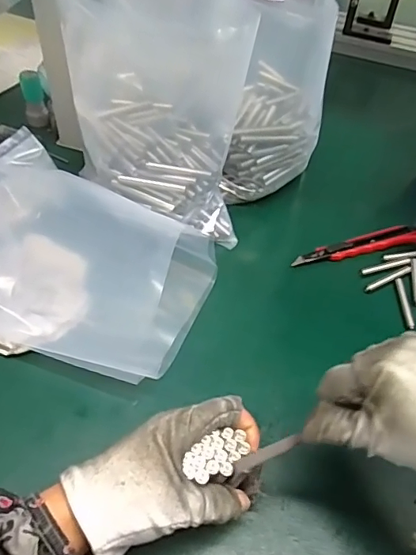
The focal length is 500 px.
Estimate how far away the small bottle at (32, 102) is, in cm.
56.4
